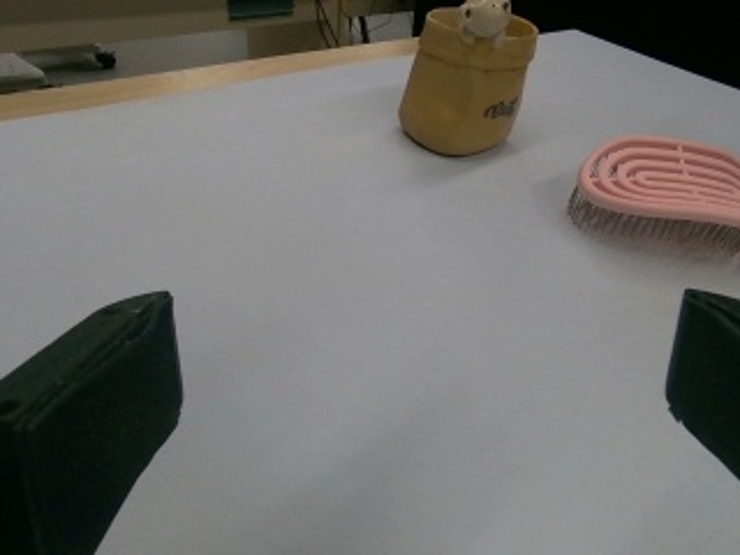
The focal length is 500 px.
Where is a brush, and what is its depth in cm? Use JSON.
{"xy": [667, 190], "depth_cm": 27.5}
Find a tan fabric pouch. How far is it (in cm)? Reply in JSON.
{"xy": [463, 91], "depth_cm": 31.3}
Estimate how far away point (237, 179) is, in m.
0.29
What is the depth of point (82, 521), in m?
0.06
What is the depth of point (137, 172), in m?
0.29
